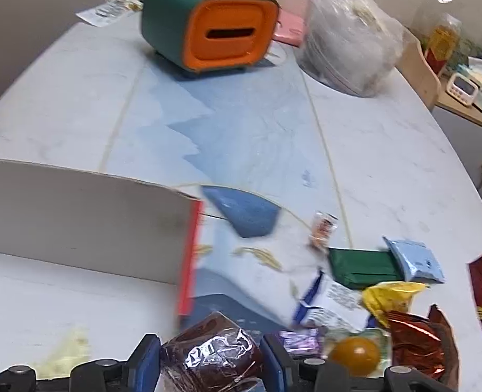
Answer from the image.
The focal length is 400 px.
Tell me the distance from the viewpoint to the orange-and-green tissue holder at [209, 32]. Give it in cm. Roughly is fine.
58 centimetres from the camera.
Depth check: is the yellow pack at [394, 296] in front of the brown wrapped cake at [212, 367] from the camera's point of view? Yes or no?
no
Determine whether the green pack at [362, 262] is positioned farther from the camera than the red-and-white box at [35, 214]. Yes or no?
yes
Report the depth value at the light blue pack at [415, 259]. Give it in cm. Roughly is fine.
It's 42 centimetres away.
does the spot at [450, 319] sit further than 30 centimetres away from the lens
Yes or no?
yes
What's the depth of the spot at [21, 280] in this frame in cm? Roughly is fine.
It's roughly 30 centimetres from the lens.
Need depth of the spot at [318, 68] from the camera. Give it in cm. Roughly is fine.
Looks like 75 centimetres.
